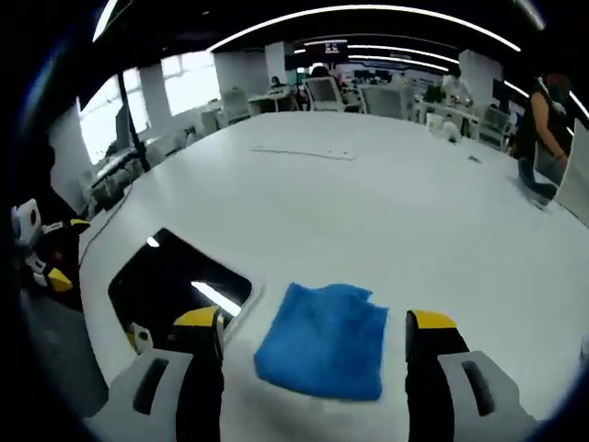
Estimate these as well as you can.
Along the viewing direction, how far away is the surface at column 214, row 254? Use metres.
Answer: 0.225
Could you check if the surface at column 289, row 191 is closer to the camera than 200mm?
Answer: no
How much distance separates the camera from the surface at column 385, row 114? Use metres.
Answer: 1.370
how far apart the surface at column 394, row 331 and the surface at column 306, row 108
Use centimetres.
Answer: 429.5
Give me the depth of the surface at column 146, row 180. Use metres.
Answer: 0.499
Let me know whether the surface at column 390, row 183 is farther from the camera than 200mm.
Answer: yes
